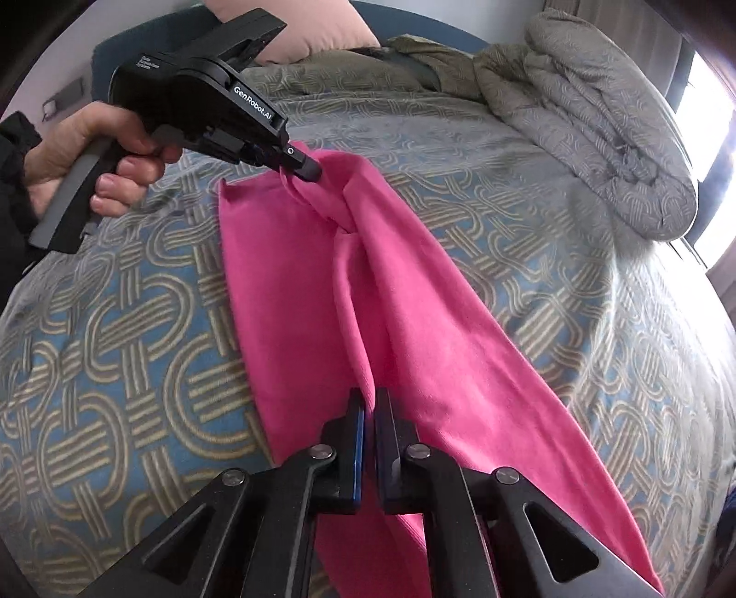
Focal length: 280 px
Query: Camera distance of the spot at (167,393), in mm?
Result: 106 mm
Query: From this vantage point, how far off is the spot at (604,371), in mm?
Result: 151 mm
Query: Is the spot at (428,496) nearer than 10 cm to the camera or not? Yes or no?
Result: yes
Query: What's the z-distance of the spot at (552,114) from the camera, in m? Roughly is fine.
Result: 0.41 m
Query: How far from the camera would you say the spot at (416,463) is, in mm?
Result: 71 mm
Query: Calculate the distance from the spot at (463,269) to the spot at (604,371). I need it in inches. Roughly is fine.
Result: 5 in
